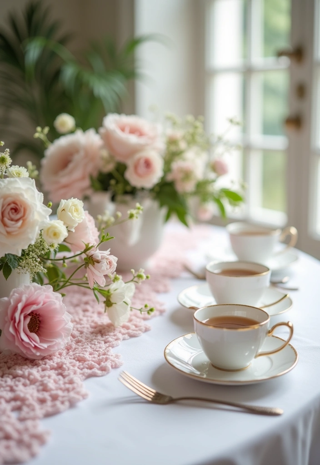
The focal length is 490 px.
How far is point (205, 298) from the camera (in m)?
1.057
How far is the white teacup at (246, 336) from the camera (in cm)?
72.9
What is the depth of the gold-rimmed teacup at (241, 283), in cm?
95.1
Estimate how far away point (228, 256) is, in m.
1.348
